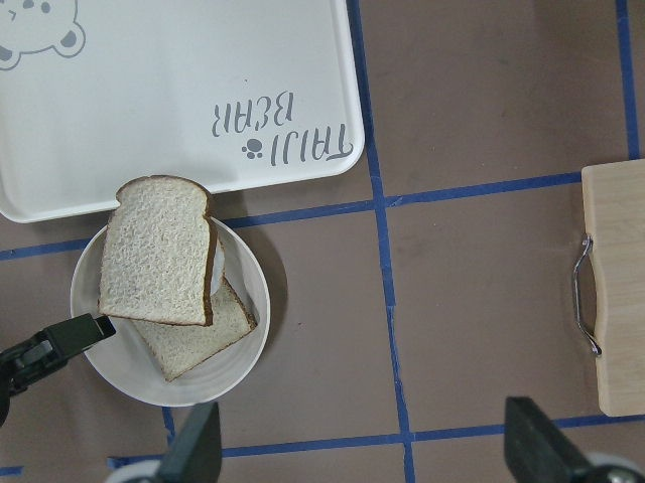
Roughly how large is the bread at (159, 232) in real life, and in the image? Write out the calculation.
Real size ≈ 13.2 cm
Edges: (155, 321), (162, 176)
Size in the image = √((162 − 155)² + (321 − 176)²) = 145 px
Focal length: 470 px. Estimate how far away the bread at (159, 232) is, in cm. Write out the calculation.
Distance from the camera = focal length × real size / size in the image = 470 × 13.2 / 145 = 42.8 cm
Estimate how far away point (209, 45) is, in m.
0.450
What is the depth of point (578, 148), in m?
0.434
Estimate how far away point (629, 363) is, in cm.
43.5
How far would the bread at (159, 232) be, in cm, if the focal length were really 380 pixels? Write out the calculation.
Distance from the camera = focal length × real size / size in the image = 380 × 13.2 / 145 = 34.6 cm
